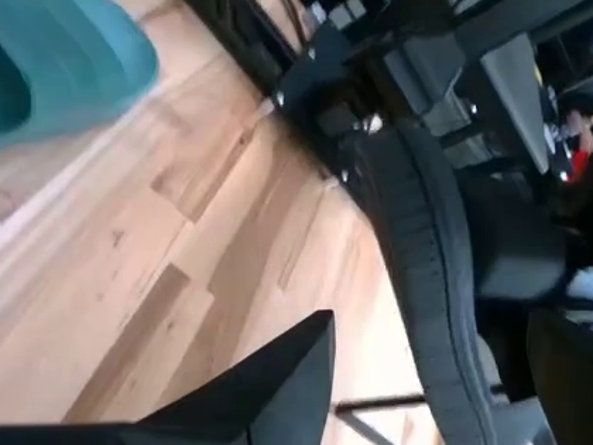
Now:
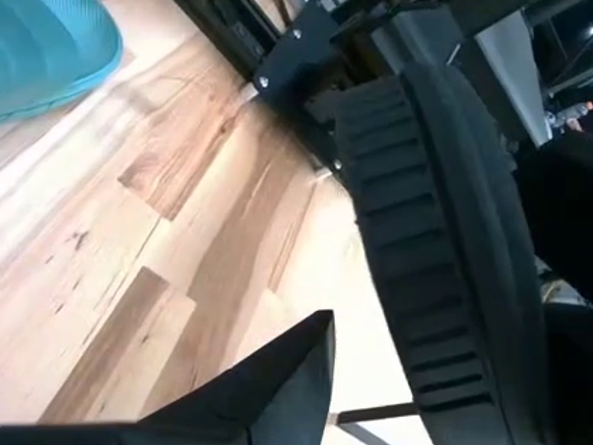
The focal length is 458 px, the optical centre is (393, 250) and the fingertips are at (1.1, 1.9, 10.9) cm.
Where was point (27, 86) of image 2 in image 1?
[83, 105]
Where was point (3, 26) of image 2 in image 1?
[70, 57]
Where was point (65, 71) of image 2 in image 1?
[113, 91]
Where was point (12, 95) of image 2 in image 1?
[71, 113]
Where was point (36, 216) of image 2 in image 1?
[82, 217]
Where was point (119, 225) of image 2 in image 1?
[150, 226]
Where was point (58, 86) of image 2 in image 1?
[106, 104]
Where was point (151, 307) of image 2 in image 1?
[176, 299]
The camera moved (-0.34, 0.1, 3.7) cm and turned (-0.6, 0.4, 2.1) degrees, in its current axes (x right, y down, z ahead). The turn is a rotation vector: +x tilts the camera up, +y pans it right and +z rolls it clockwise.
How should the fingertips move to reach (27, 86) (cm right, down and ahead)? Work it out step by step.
Same point in image 1: (83, 105)
Lens distortion: small
With the camera's turn undone = (83, 105) rotated by (0.6, -0.4, -2.1) degrees = (72, 111)
Disparity in x = 72 - 27 = 45 px
Pixels from centre = 72 - 393 = -321 px
Depth = (focal length * move right - pixels from centre * move ahead) / disparity = (458 * (-0.34) - (-321) * 3.7) / 45 = (-155.72 - (-1187.7)) / 45 = 1031.98 / 45 = 22.9 cm
Right of the camera ≈ -18.6 cm
Down from the camera ≈ -8.3 cm
From the fingertips = (right, down, depth) - fingertips = (-18.6, -8.3, 22.9) - (1.1, 1.9, 10.9) = (-19.7, -10.2, 12.0) cm
Is that point where the fingertips would close? no
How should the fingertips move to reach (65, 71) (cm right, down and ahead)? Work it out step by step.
Same point in image 1: (113, 91)
Lens distortion: small
With the camera's turn undone = (113, 91) rotated by (0.6, -0.4, -2.1) degrees = (102, 95)
Disparity in x = 102 - 65 = 37 px
Pixels from centre = 102 - 393 = -291 px
Depth = (focal length * move right - pixels from centre * move ahead) / disparity = (458 * (-0.34) - (-291) * 3.7) / 37 = (-155.72 - (-1076.7)) / 37 = 920.98 / 37 = 24.9 cm
Right of the camera ≈ -18.1 cm
Down from the camera ≈ -9.9 cm
From the fingertips = (right, down, depth) - fingertips = (-18.1, -9.9, 24.9) - (1.1, 1.9, 10.9) = (-19.2, -11.8, 14.0) cm
Is that point where the fingertips would close? no
